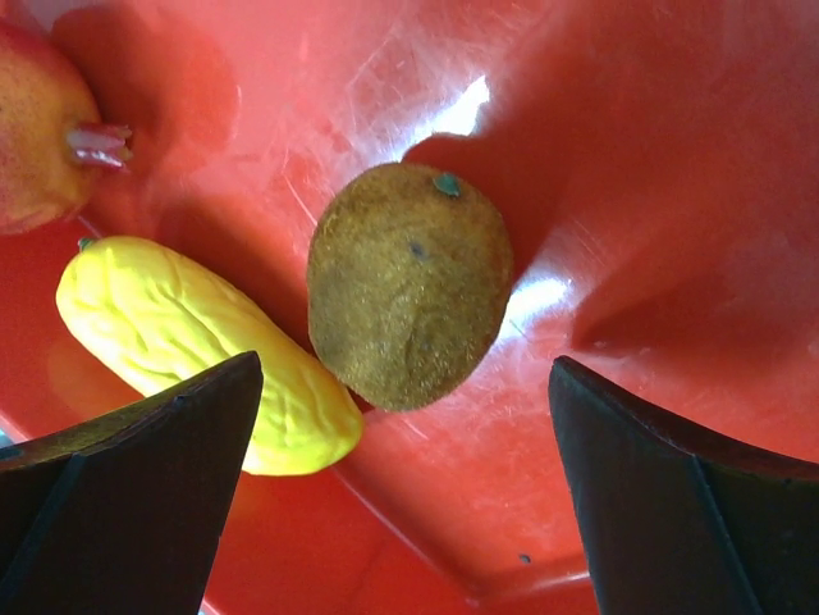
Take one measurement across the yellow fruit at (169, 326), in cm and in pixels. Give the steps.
Physical size ≈ 12.0 cm
Endpoints: (77, 255), (340, 458)
Size in the image = √((340 - 77)² + (458 - 255)²) = 332 px
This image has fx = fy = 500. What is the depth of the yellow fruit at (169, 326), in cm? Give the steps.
Distance = focal length · physical size / size in the image = 500 · 12.0 / 332 = 18.1 cm
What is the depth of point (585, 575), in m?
0.201
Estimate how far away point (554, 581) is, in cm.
21.1
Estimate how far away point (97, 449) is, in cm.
7.9
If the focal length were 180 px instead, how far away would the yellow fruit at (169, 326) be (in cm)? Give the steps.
Distance = focal length · physical size / size in the image = 180 · 12.0 / 332 = 6.5 cm
